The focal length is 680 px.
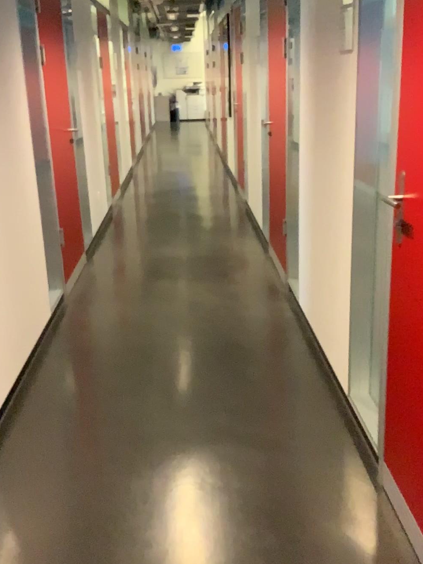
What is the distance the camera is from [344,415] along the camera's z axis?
2949 mm

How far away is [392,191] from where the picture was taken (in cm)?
217

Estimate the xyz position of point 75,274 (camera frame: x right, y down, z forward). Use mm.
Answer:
(-987, -53, 4994)

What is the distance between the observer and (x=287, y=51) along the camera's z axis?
13.4 ft

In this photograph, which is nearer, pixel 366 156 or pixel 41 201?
pixel 366 156

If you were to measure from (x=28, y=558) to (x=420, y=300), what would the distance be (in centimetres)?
143

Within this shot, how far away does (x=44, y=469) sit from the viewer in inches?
103

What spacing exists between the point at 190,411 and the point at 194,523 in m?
0.78

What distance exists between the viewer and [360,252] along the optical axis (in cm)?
278

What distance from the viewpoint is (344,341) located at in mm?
3034

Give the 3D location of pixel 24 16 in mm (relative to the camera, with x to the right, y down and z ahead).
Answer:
(-1065, -1518, 3900)

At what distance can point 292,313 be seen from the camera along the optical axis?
14.0 feet

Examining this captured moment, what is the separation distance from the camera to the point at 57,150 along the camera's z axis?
444cm

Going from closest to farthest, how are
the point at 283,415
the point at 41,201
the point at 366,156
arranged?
the point at 366,156 → the point at 283,415 → the point at 41,201

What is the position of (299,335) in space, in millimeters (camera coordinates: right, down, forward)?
(500, 303, 3875)

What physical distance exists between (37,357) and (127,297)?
3.34ft

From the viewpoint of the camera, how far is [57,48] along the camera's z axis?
4.48m

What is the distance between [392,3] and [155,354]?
2168 millimetres

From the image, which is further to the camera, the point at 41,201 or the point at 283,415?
the point at 41,201

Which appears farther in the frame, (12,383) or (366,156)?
(12,383)

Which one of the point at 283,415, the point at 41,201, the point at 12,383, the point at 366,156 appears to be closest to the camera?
the point at 366,156

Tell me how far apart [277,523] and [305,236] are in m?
1.49

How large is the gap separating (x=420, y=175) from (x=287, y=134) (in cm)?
252
